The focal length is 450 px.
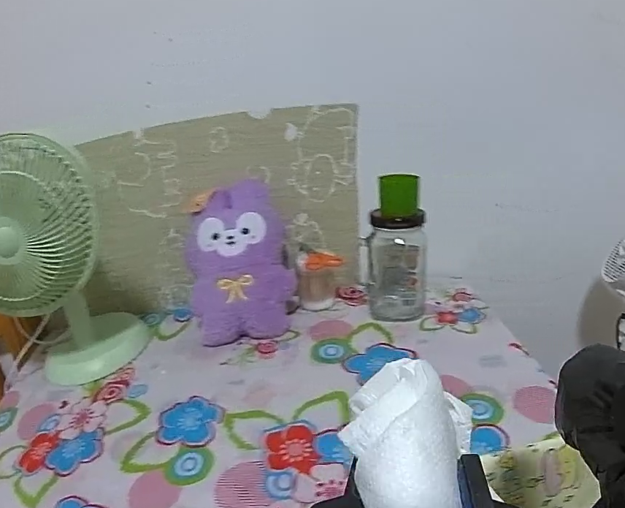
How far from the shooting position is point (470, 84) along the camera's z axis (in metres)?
0.633

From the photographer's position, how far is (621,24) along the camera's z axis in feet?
1.942

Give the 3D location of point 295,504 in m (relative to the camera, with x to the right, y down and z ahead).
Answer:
(-0.021, 0.192, 0.314)

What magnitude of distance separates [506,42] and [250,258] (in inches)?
19.87

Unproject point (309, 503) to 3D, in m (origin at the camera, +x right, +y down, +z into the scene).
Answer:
(-0.009, 0.192, 0.314)

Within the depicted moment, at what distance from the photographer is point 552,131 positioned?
2.162 ft

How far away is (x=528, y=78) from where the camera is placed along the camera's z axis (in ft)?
2.064

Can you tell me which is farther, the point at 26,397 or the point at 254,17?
the point at 254,17

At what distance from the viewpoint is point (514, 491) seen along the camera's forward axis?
219mm

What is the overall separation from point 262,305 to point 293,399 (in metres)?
0.153

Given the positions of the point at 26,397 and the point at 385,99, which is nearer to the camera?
the point at 26,397

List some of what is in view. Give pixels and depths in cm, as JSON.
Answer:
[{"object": "floral table", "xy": [233, 379], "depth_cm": 49.5}, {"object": "white plastic-bag roll", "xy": [408, 460], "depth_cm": 7.8}, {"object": "pale storage bin", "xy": [554, 482], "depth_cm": 22.0}, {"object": "purple plush", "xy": [240, 266], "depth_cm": 57.1}]

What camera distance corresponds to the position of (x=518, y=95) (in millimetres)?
638

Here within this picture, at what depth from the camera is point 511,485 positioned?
0.218 m

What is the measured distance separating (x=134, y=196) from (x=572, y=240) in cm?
74.5

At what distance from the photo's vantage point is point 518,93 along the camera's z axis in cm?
63.7

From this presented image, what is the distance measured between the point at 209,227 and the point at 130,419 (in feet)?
0.874

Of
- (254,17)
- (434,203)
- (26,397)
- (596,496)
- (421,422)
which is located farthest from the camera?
(434,203)
